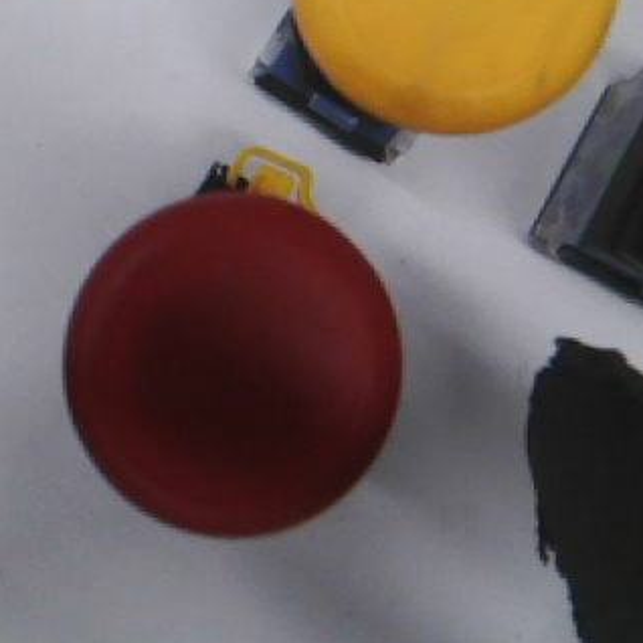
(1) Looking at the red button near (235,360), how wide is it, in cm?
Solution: Something like 3.8 cm.
